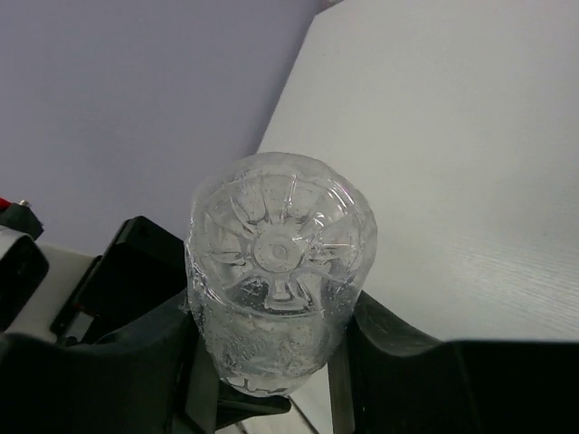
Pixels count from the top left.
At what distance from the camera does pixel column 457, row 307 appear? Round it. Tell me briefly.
The camera is 32 cm from pixel column 457, row 307.
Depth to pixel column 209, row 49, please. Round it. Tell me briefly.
Approximately 78 cm.
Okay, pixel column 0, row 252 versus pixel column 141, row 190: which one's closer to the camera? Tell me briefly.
Pixel column 0, row 252 is closest.
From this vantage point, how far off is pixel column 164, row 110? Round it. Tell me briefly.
About 77 cm from the camera.
